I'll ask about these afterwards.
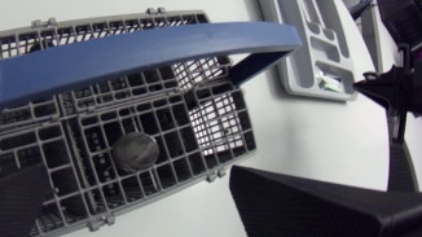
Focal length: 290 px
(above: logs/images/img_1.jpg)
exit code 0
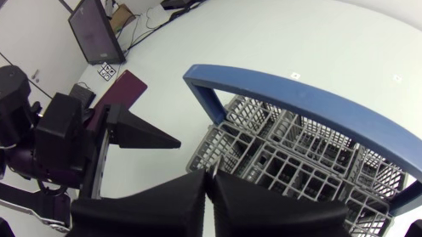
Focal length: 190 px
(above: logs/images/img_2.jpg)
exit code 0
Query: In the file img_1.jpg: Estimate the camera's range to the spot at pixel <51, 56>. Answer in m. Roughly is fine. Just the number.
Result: 0.09
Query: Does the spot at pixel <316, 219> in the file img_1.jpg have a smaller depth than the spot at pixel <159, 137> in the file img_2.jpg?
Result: yes
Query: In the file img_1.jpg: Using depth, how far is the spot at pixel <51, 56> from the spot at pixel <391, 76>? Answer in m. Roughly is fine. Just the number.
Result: 0.47
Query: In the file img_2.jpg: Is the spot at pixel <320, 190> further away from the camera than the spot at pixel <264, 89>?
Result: yes
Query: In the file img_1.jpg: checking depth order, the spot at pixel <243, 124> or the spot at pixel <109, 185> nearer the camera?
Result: spot at pixel <109, 185>
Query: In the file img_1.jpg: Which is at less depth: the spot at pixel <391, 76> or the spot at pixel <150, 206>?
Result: spot at pixel <150, 206>
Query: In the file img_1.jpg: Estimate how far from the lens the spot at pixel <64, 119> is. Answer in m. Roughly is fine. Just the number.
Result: 0.18
